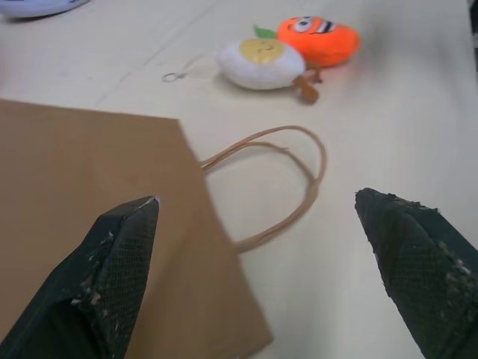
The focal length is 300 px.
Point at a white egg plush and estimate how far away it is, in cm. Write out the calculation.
Pixel: (256, 63)
Endpoints: (218, 64), (305, 64)
Span in pixels = 305 - 218 = 87 px
Physical span ≈ 8.8 cm
Depth = focal length × physical span / span in pixels = 300 × 8.8 / 87 = 30.3 cm
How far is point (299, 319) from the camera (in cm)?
16.3
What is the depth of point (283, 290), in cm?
17.4
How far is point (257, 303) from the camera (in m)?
0.17
